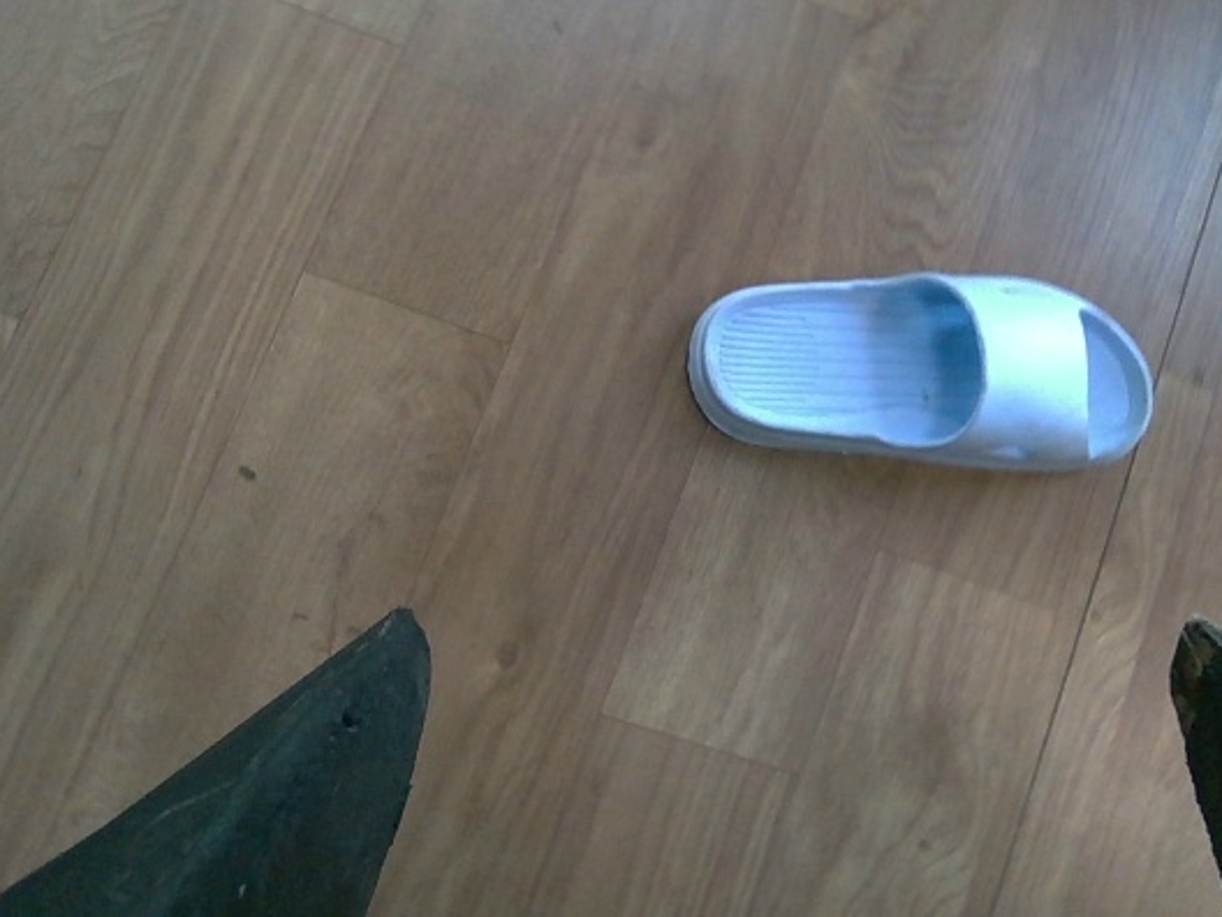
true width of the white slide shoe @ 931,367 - 3.6 inches.
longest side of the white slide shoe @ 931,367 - 9.5 inches.
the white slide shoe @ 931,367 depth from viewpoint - 18.8 inches.
